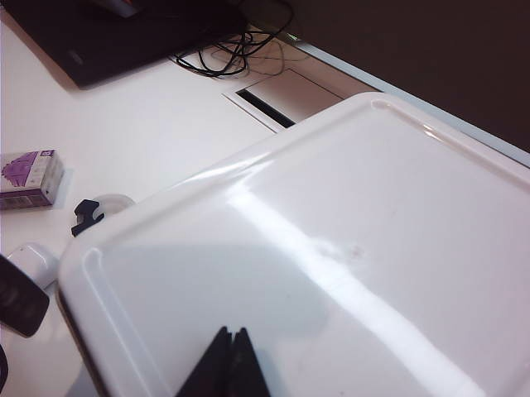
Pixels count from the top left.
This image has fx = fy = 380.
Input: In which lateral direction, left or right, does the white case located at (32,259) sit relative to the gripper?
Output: Left
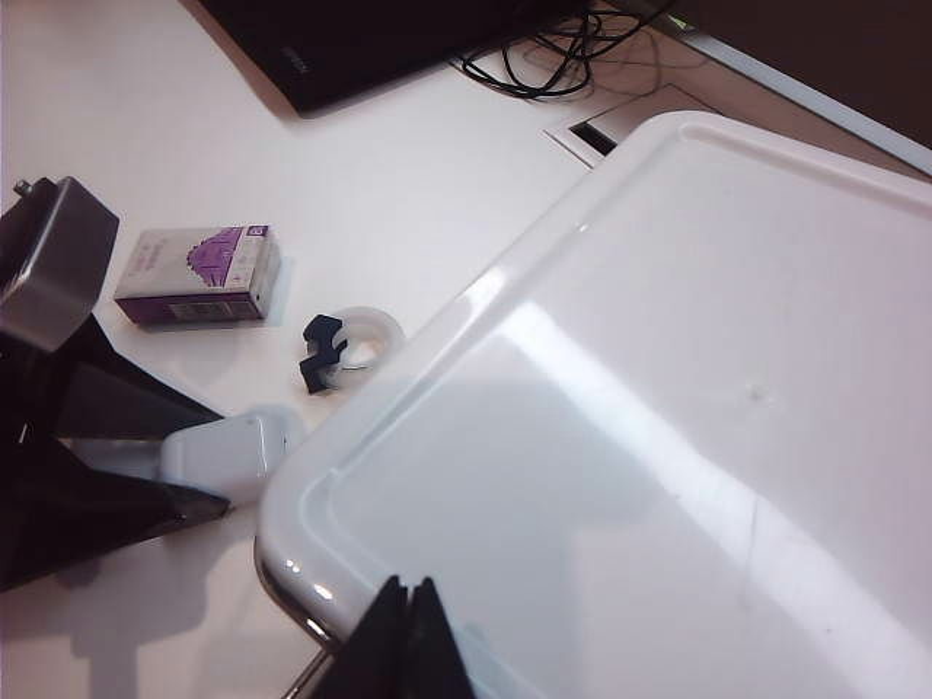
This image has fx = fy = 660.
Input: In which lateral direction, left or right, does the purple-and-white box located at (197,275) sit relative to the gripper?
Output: Left
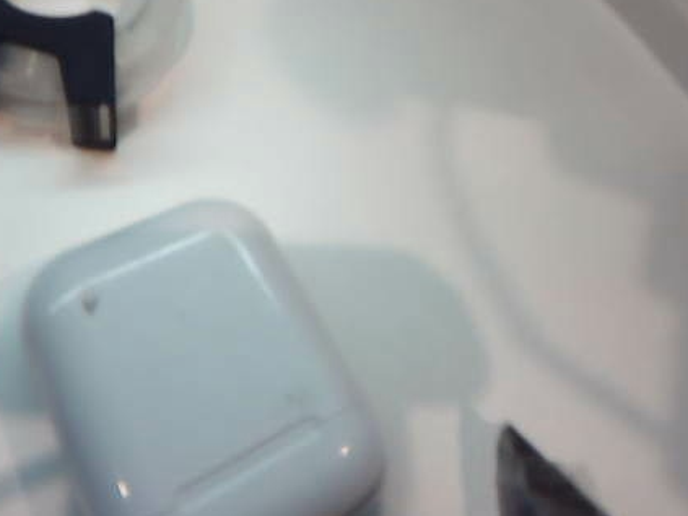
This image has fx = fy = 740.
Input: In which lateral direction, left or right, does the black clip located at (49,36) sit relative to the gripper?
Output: Left
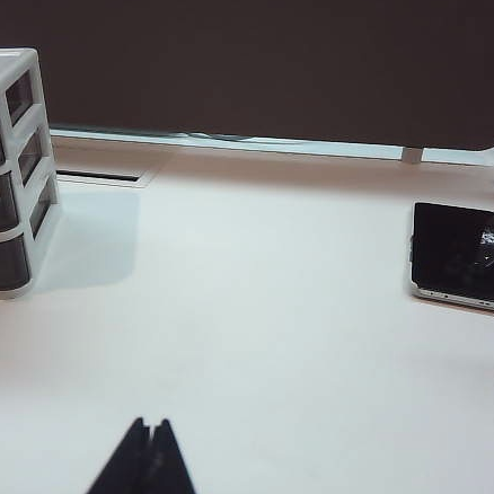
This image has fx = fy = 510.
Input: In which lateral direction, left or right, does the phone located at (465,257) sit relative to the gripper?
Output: Right
